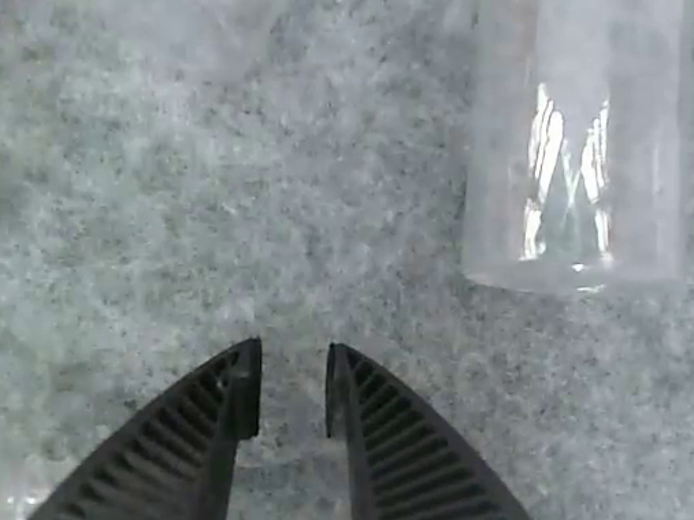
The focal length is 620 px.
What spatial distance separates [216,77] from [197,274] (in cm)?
4.5

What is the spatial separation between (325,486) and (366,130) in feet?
0.27

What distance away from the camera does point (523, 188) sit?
14.9 cm

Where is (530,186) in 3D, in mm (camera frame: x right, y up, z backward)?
(44, 18, -149)

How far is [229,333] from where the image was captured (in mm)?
136

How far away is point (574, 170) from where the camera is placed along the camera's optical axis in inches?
5.98

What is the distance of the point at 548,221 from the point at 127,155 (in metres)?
0.10

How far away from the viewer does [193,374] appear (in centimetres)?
11.4

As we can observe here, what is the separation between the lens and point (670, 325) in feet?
0.50

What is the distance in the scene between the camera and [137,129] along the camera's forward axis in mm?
136

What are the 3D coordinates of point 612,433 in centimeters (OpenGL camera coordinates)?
(6.3, -4.1, -14.9)

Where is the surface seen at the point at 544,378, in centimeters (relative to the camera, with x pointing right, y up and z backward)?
(4.6, -2.8, -14.7)

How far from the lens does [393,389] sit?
11.5cm

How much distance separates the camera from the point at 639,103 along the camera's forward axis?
15.6cm

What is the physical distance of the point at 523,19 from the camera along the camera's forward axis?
15.3 cm

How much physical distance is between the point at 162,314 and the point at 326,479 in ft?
0.17

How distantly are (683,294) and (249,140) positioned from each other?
112 mm

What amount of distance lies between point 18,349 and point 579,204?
0.431 feet
